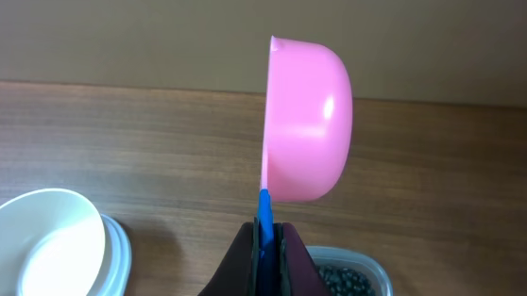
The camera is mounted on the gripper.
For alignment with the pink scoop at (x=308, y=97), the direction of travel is right.
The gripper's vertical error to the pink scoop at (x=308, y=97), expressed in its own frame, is 3.5cm up.
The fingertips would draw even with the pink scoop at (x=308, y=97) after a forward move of 3.2cm.
